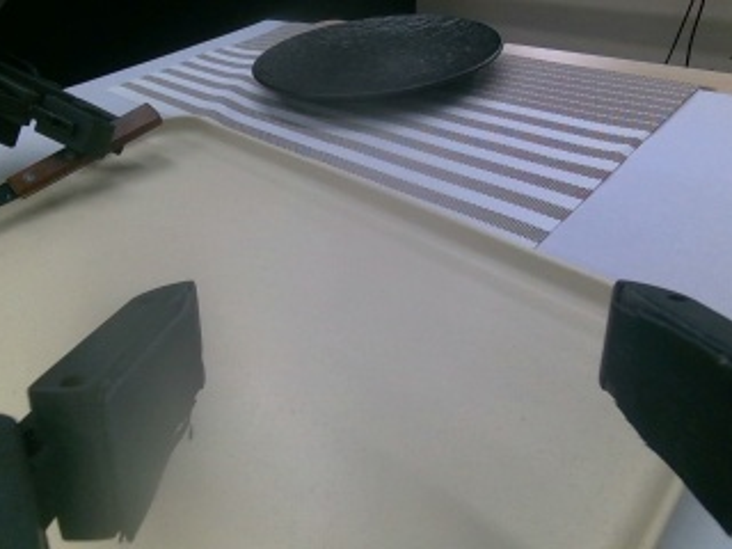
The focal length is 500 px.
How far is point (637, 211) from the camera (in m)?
0.241
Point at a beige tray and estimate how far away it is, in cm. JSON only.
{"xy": [412, 426], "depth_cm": 16.2}
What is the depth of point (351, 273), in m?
0.225
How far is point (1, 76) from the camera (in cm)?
28.0
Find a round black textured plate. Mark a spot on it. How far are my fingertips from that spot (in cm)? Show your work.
Where the fingertips would meet: pixel (395, 303), depth ~ 11.2 cm
Round black textured plate: pixel (399, 53), depth ~ 44.5 cm
Ahead = object depth - fingertip depth = 44.5 - 11.2 = 33.3 cm
Right of the fingertips ~ 3.0 cm
Down from the fingertips ~ -20.4 cm
Distance = sqrt(ahead**2 + right**2 + down**2) = sqrt(33.3**2 + 3.0**2 + (-20.4)**2) = 39.2 cm
